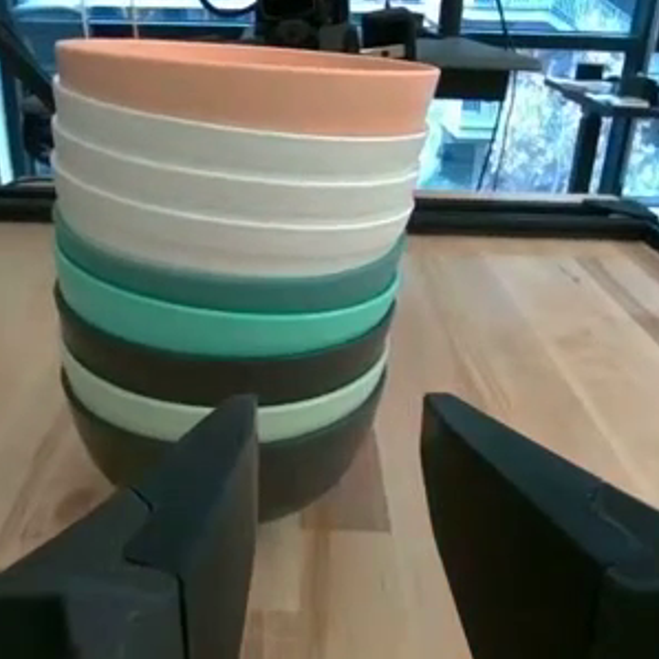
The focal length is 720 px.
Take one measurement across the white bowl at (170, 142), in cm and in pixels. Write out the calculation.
Real size ≈ 12.9 cm
Opposite edges: (56, 116), (416, 164)
Size in pixels = √((416 - 56)² + (164 - 116)²) = 363 px
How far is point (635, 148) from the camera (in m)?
3.643
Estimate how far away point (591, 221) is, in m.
0.774
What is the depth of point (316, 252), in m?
0.249
